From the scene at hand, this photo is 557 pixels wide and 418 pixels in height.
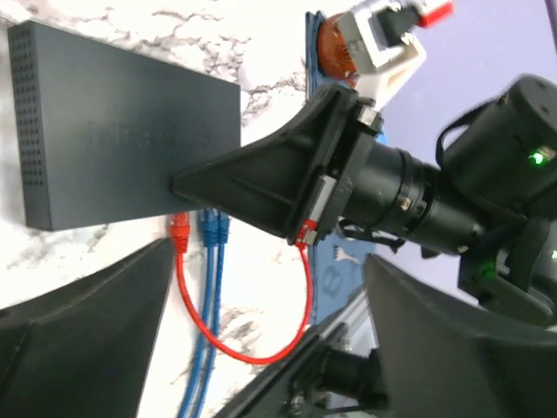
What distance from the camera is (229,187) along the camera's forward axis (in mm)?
234

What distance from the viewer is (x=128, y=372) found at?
0.103 meters

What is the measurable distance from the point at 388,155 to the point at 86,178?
0.177 metres

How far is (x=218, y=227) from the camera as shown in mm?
297

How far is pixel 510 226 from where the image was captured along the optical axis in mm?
225

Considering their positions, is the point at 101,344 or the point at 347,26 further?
the point at 347,26

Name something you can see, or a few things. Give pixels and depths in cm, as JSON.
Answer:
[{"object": "red plug", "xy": [179, 232], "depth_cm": 26.2}, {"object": "box", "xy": [124, 130], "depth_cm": 20.8}]

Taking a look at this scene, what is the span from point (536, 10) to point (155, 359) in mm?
748

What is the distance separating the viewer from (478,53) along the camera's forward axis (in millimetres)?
631

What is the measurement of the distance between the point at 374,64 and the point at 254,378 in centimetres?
34.0

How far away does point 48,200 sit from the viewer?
0.572 feet

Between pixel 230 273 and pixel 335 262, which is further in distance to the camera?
pixel 335 262

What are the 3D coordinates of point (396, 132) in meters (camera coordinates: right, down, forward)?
(0.237, -0.154, 0.719)

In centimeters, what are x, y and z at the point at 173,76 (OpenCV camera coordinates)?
(-6.9, -8.7, 23.7)

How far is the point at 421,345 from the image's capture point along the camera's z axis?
88mm

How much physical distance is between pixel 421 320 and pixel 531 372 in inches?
1.44

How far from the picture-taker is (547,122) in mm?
172

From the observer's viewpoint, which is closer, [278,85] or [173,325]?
[173,325]
